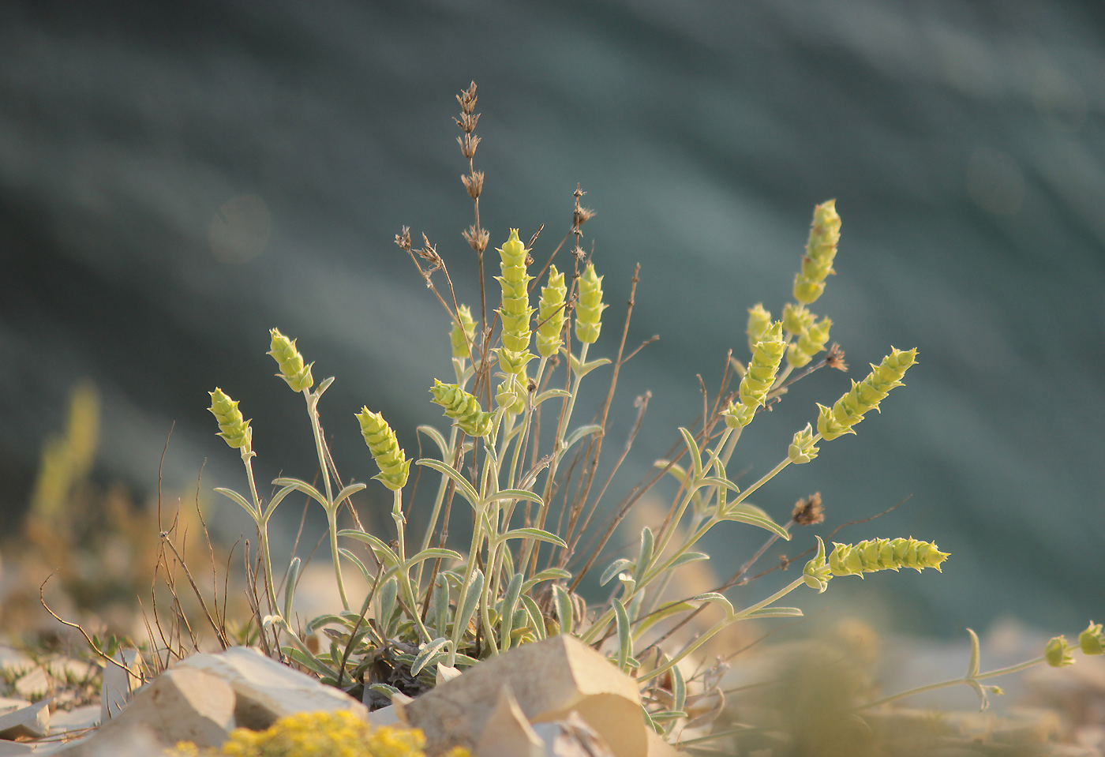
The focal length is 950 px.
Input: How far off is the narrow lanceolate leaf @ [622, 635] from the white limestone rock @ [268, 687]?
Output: around 13.5 cm
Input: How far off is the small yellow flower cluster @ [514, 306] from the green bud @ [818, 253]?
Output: around 13.2 cm
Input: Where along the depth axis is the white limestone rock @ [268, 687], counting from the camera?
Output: around 31.3 cm
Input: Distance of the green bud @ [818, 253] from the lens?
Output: around 37.8 cm
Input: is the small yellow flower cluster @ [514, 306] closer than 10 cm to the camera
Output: no
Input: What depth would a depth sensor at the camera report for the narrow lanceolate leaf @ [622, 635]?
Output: around 37.3 cm
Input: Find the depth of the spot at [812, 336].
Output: around 39.7 cm
